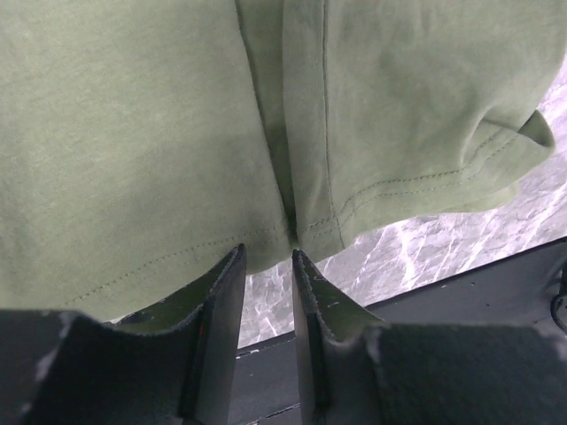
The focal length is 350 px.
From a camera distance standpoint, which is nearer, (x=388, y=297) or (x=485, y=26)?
(x=485, y=26)

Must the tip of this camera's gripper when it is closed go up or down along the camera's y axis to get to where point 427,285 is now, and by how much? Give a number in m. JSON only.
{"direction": "down", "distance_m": 0.029}

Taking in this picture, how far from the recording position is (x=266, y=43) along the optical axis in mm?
125

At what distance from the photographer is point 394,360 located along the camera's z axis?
0.102ft

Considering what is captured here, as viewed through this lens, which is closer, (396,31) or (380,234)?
(396,31)

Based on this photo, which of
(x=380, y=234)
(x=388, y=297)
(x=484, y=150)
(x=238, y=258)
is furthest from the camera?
(x=388, y=297)

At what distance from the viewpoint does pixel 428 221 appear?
0.20 m

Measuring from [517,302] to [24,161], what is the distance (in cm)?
32.6

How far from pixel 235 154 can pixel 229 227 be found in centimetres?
3.1

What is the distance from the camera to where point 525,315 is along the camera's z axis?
0.29 meters

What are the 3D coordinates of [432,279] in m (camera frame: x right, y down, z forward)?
(0.098, 0.042, 0.225)

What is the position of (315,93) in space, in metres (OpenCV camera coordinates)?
(0.012, -0.044, 0.127)

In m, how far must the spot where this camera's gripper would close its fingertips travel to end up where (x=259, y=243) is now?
0.007

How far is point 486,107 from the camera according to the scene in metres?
0.14

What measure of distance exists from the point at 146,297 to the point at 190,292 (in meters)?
0.06

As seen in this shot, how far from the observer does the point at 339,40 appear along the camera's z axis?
0.12 metres

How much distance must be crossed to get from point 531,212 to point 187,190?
0.22 meters

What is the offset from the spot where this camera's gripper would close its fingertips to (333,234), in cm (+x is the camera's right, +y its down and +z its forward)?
(2.9, -0.9, 0.7)

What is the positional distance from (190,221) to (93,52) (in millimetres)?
67

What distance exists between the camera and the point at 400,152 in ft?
0.51

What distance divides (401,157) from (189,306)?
11.5cm

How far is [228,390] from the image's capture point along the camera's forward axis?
0.11 meters

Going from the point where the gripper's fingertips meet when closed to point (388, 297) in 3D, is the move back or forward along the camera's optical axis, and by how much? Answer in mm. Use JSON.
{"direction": "forward", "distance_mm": 70}

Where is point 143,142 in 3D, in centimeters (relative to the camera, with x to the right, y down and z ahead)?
(-4.8, -2.5, 12.1)

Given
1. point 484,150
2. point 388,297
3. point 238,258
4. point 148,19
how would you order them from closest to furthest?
point 148,19 → point 238,258 → point 484,150 → point 388,297

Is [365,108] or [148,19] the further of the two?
[365,108]

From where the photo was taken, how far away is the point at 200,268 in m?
0.15
